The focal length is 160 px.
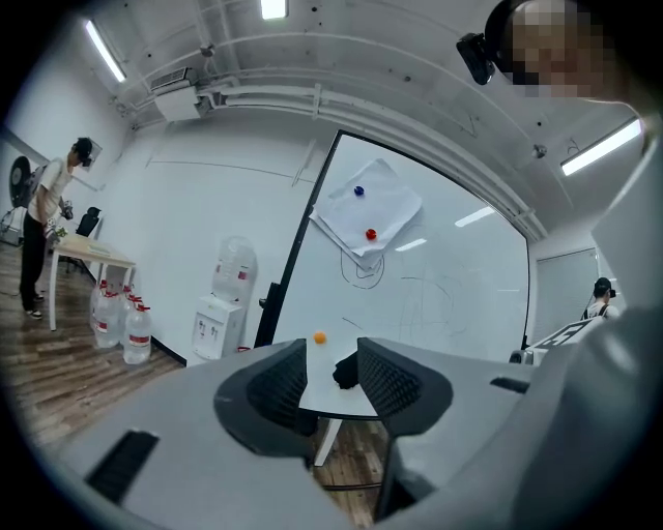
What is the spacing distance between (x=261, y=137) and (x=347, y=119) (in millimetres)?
1075

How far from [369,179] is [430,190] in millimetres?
238

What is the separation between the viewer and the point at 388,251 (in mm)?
419

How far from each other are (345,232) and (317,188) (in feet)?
0.504

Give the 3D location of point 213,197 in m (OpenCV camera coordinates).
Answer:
(-1.253, -0.709, 1.343)

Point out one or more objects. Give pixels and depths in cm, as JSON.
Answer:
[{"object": "black block", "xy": [342, 372], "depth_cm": 31.9}]

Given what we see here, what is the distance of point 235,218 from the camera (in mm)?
1330

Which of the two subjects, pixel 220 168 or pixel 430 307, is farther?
pixel 220 168

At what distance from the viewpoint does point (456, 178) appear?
142.3 centimetres

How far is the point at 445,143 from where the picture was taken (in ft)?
3.779

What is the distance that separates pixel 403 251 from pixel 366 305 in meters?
0.190

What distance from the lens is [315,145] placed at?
157.6cm

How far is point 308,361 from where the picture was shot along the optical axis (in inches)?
13.74

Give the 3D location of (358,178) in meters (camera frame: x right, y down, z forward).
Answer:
(0.080, -0.263, 0.440)

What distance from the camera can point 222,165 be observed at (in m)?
1.416

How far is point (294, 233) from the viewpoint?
136.9 centimetres

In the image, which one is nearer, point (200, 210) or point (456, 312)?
point (456, 312)

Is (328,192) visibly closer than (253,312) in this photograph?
Yes
